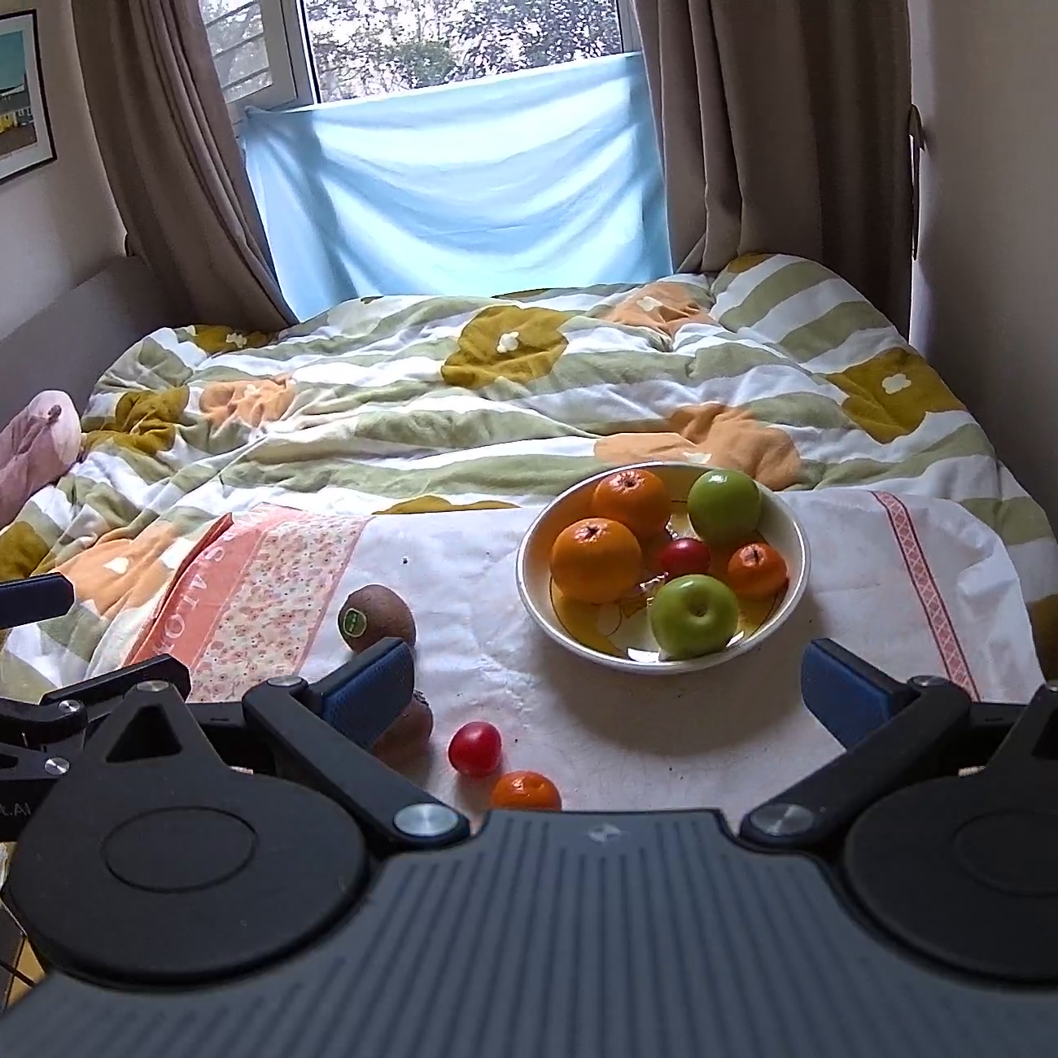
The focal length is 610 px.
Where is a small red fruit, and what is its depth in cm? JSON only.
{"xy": [685, 556], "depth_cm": 41.1}
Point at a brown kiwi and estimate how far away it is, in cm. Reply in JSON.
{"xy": [373, 615], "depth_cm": 38.4}
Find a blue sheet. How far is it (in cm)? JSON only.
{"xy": [513, 181], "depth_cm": 143.5}
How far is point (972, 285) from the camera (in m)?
1.032
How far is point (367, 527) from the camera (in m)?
0.520
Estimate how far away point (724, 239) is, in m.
1.240
